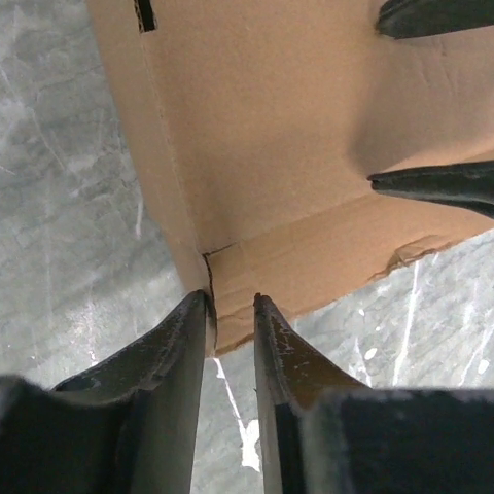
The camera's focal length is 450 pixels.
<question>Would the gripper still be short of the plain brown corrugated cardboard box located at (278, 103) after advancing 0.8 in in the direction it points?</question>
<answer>Yes.</answer>
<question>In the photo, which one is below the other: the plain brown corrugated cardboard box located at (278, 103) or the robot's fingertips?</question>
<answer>The robot's fingertips.</answer>
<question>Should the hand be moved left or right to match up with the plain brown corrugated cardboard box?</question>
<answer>Right.</answer>
